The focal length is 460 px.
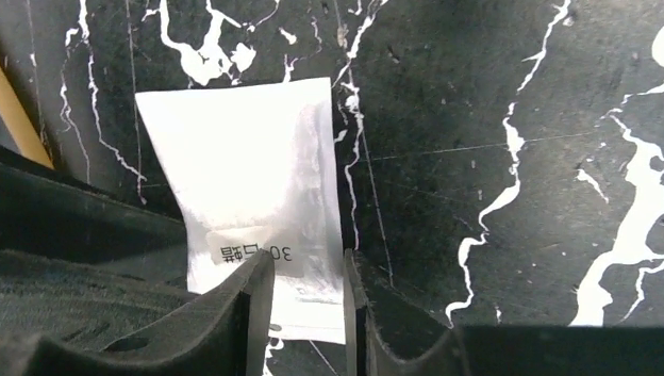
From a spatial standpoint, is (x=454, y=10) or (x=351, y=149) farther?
(x=351, y=149)

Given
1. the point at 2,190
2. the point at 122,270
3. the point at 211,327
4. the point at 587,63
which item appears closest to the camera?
the point at 211,327

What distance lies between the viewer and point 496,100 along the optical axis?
117 mm

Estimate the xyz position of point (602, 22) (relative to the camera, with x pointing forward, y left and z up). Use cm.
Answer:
(10.4, -6.1, 3.7)

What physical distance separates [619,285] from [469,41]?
0.08 m

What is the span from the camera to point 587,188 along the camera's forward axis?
0.392 feet

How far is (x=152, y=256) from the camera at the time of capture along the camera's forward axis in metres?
0.16

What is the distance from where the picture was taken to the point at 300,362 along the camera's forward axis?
17.9 cm

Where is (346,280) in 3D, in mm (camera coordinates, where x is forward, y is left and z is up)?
(144, -4, -29)

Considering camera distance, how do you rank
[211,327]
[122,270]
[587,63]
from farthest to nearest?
[122,270] > [587,63] > [211,327]

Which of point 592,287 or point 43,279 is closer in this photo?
point 43,279

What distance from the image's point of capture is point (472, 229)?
0.13 metres

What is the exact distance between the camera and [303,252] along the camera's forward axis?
0.509ft

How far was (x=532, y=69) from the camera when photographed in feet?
0.37

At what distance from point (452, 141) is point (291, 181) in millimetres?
50

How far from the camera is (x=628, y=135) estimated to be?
11.2 cm

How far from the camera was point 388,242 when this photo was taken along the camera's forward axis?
144 mm

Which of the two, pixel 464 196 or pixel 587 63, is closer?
pixel 587 63

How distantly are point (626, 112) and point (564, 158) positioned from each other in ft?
0.06

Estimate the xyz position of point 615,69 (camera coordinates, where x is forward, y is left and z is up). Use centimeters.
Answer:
(10.7, -6.5, 2.7)

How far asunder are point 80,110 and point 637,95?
16.6 cm

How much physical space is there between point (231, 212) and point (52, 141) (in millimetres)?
74

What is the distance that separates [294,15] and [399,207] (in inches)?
2.42
